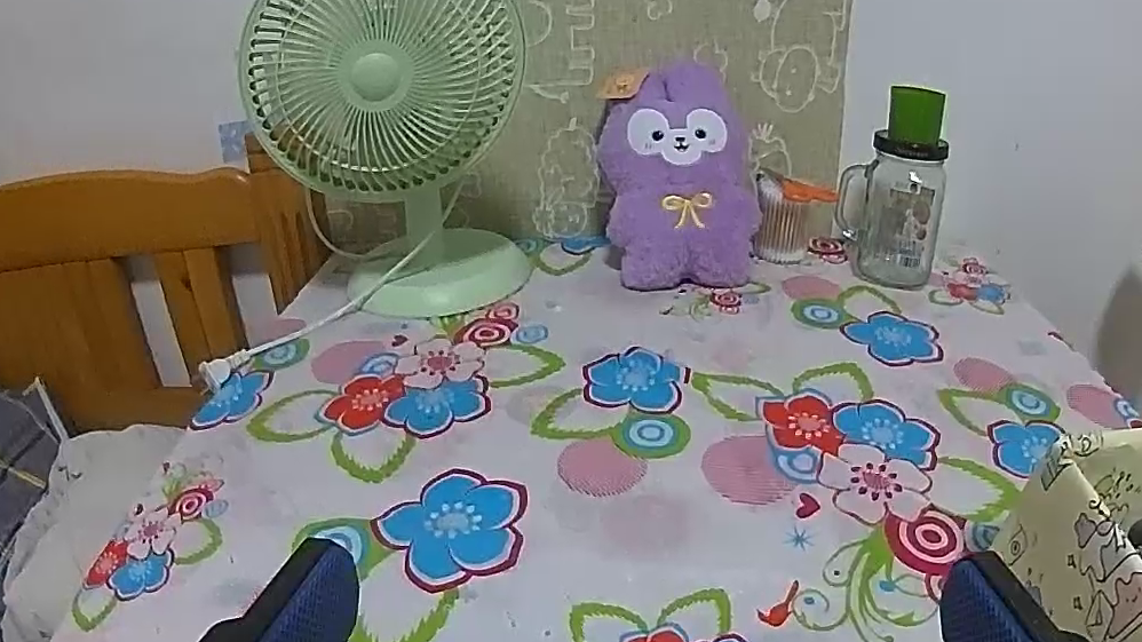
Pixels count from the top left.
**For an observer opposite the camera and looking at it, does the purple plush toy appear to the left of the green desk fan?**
Yes

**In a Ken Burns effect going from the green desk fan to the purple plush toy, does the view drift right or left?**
Right

